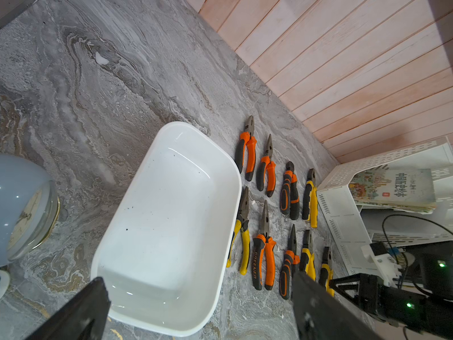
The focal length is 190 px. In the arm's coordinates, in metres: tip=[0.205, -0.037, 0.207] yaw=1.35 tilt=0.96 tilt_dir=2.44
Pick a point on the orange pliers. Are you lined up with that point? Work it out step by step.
Orange pliers: at (247, 140)
Spot straight below the gripper: (117, 259)
Gap right in the image ≈ 0.244 m
Gap up in the image ≈ 0.226 m
Image right, in the arm's axes = (cos(yaw), sin(yaw)) = (cos(1.35), sin(1.35)) = (0.219, 0.976)
Image up, in the arm's axes = (-sin(yaw), cos(yaw)) = (-0.976, 0.219)
Move = gap right · image right + gap up · image up = 0.244 · (0.219, 0.976) + 0.226 · (-0.976, 0.219) = (-0.167, 0.288) m
New position = tip + move = (0.205, -0.037) + (-0.167, 0.288) = (0.038, 0.251) m
Distance to move = √((-0.167)² + 0.288²) = 0.333 m
Lined up (within 0.02 m)? 0.333 ≥ 0.02, so no
